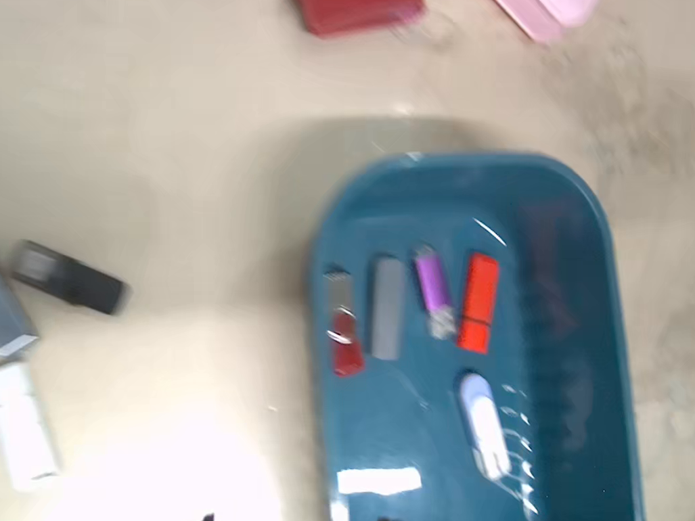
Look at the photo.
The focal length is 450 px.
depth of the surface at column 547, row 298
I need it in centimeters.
27.6 centimeters
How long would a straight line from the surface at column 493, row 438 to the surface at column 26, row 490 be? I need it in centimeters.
25.0 centimeters
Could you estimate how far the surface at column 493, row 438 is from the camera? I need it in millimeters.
274 millimeters
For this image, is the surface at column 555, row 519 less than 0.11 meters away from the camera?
No
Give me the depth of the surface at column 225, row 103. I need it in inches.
9.8 inches
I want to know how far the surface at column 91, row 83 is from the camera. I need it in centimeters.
22.7 centimeters
